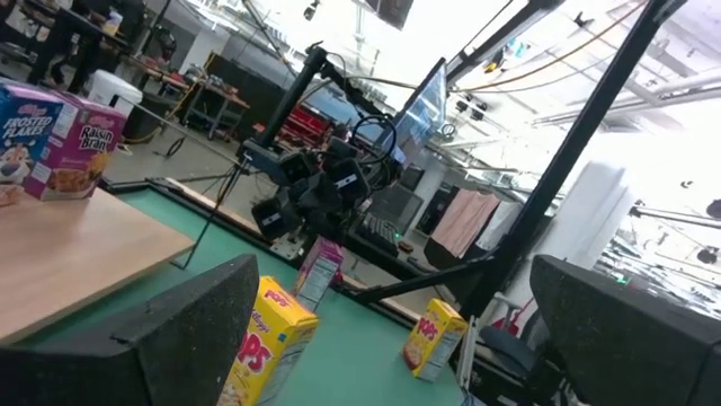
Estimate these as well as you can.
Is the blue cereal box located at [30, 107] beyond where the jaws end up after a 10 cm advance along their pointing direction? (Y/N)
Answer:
Y
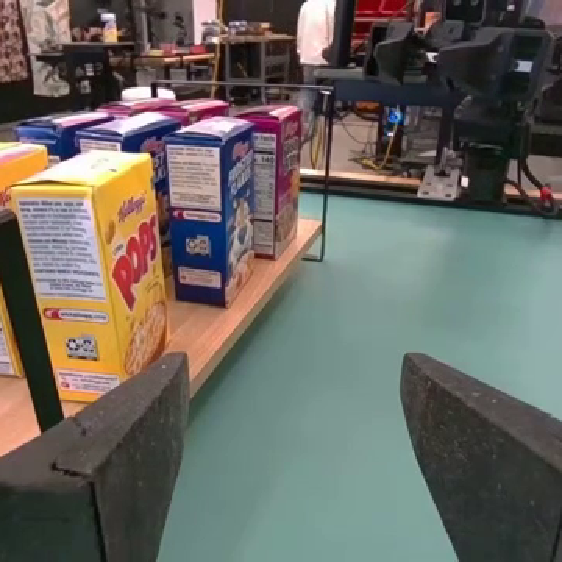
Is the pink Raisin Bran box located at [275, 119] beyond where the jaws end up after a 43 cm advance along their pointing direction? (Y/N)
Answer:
N
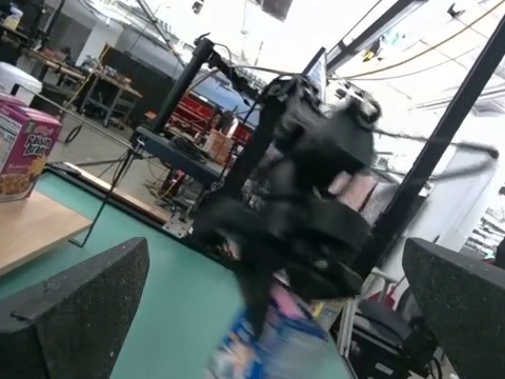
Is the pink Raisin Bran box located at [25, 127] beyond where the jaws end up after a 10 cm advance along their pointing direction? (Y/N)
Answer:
Y
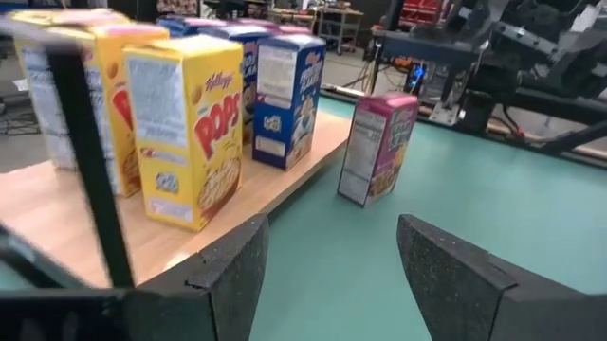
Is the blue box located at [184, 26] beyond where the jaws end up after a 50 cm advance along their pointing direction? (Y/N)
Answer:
N
